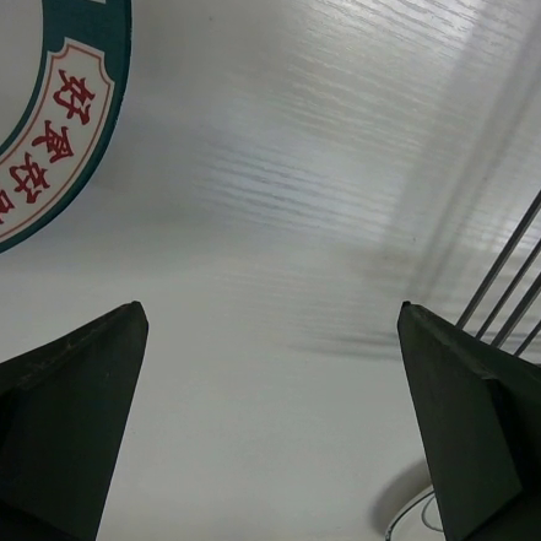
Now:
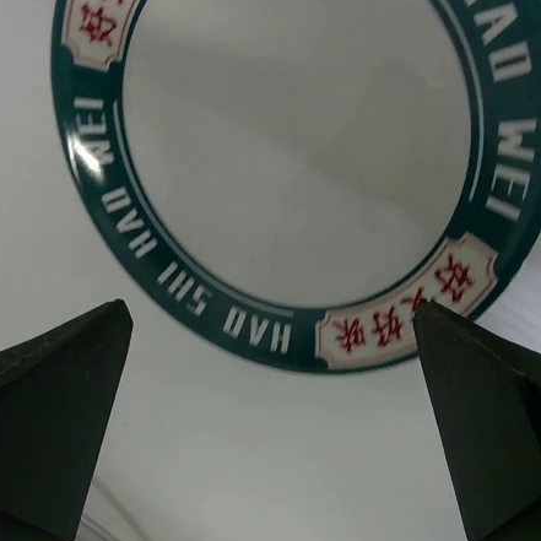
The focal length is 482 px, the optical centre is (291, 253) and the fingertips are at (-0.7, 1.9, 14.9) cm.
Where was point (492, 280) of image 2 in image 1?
[109, 84]
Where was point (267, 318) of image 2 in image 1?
out of view
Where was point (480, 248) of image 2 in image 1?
[85, 52]
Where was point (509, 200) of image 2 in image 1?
out of view
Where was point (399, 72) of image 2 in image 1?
out of view
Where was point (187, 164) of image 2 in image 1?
out of view
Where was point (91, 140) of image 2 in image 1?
out of view
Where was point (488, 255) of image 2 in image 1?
[96, 58]
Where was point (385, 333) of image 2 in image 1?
[30, 186]
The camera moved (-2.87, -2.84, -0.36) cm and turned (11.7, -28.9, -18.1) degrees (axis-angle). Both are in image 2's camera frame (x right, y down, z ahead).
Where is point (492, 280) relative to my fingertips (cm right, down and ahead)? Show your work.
Same point in image 1: (109, 84)
Lens distortion: small
Corrected for the turn = (109, 84) rotated by (-11.7, 28.9, 18.1) degrees = (401, 186)
Parallax in y = 186 − 280 = -94 px
Pixels from centre = 186 − 253 = -67 px
Depth = (focal length × move down − pixels from centre × move ahead) / parallax = (482 × (-2.84) − (-67) × (-0.36)) / (-94) = (-1368.88 − 24.12) / (-94) = -1393 / (-94) = 14.8 cm
Right of the camera = (x − centre x) × depth / focal length = (492 − 291) × 14.8 / 482 = 6.2 cm
Down from the camera = (y − centre y) × depth / focal length = (280 − 253) × 14.8 / 482 = 0.8 cm
From the fingertips = (right, down, depth) − fingertips = (6.2, 0.8, 14.8) − (-0.7, 1.9, 14.9) = (6.9, -1.1, -0.1) cm
Is that point where the fingertips would close? no
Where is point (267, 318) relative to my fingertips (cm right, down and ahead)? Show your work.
Same point in image 1: out of view, so can't triangulate
Depth by eye ≈ 20.0 cm
Right of the camera = (x − centre x) × depth / focal length = (267 − 291) × 20.0 / 482 = -1.0 cm
Down from the camera = (y − centre y) × depth / focal length = (318 − 253) × 20.0 / 482 = 2.7 cm
From the fingertips = (right, down, depth) − fingertips = (-1.0, 2.7, 20.0) − (-0.7, 1.9, 14.9) = (-0.3, 0.8, 5.1) cm
Is that point where the fingertips would close? no
